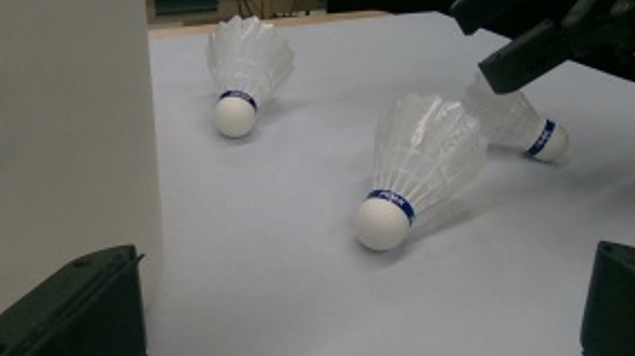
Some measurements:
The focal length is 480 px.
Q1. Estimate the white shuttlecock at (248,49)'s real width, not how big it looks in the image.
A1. I'd estimate 5.4 centimetres.

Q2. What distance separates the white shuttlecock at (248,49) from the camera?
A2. Roughly 31.5 centimetres from the viewpoint.

